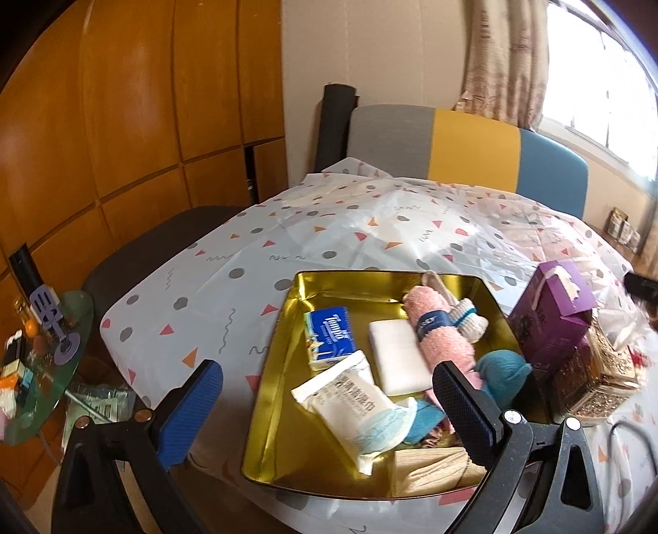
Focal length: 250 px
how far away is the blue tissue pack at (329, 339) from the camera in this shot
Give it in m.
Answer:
The camera is 0.281 meters from the blue tissue pack at (329, 339).
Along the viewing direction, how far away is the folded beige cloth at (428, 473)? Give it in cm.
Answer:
It's roughly 14.2 centimeters from the lens.
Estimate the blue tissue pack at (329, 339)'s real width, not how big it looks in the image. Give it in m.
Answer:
Something like 0.050 meters.
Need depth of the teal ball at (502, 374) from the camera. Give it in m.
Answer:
I'd say 0.189 meters.
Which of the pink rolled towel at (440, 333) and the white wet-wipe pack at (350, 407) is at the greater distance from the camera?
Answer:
The pink rolled towel, it's more distant.
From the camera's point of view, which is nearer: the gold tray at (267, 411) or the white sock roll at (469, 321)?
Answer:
The gold tray is nearer.
